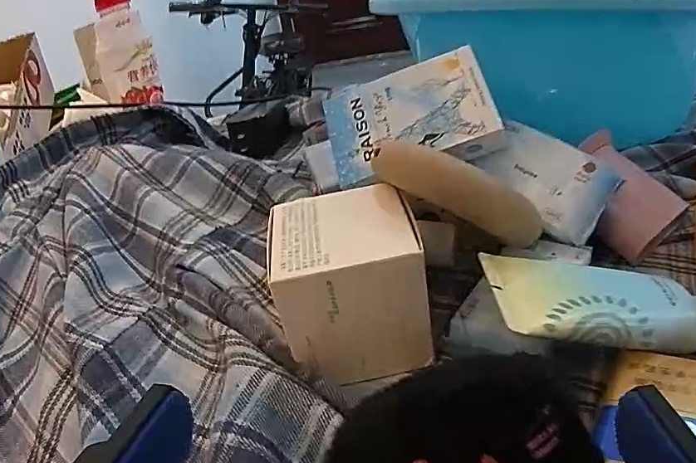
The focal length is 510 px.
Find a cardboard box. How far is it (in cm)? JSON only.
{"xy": [347, 280], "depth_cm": 17.7}
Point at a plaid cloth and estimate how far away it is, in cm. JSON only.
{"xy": [103, 269], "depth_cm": 23.9}
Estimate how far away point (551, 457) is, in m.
0.10
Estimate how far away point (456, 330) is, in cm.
19.6
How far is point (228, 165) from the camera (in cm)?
32.1
